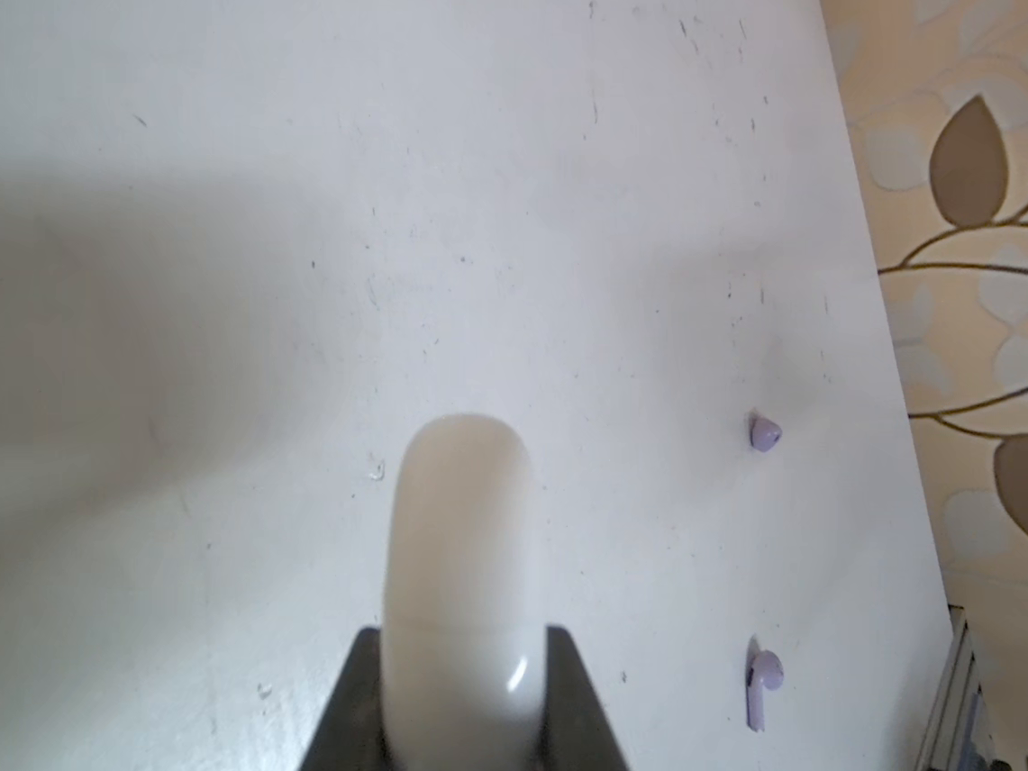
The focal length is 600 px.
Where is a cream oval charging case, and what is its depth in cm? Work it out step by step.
Pixel: (462, 603)
Opposite edges: (383, 616), (543, 616)
Apparent size = 543 - 383 = 160 px
Physical size: about 1.9 cm
Distance = focal length * physical size / apparent size = 600 * 1.9 / 160 = 7.1 cm
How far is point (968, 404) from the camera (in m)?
0.582
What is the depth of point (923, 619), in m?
0.498
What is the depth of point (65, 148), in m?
0.126
